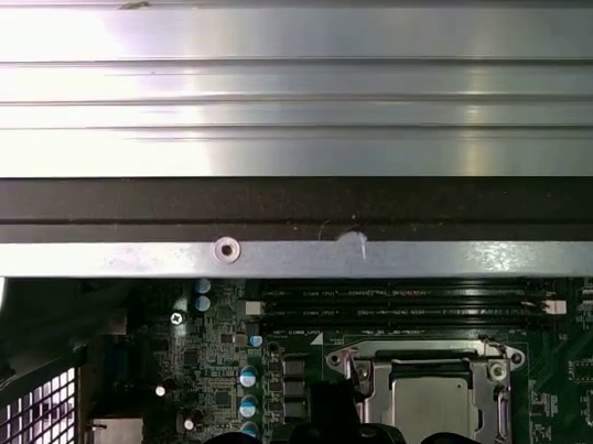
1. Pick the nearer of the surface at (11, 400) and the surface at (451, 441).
The surface at (451, 441).
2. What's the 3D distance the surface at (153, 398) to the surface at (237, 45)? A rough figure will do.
201 mm.
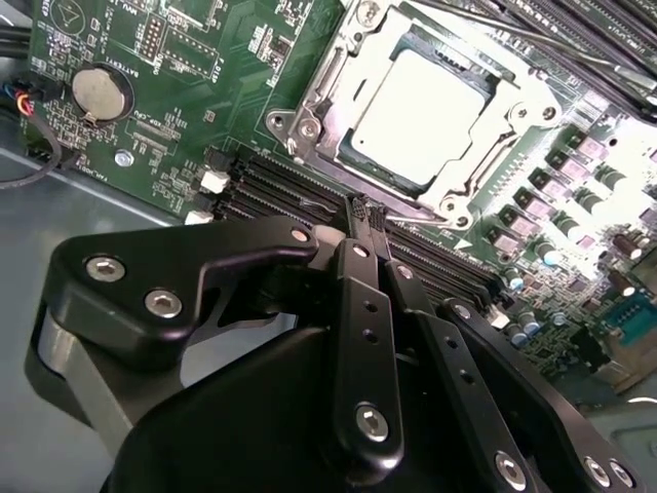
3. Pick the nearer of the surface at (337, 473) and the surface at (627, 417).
The surface at (337, 473).
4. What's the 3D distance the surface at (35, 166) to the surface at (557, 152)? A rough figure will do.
222 mm.
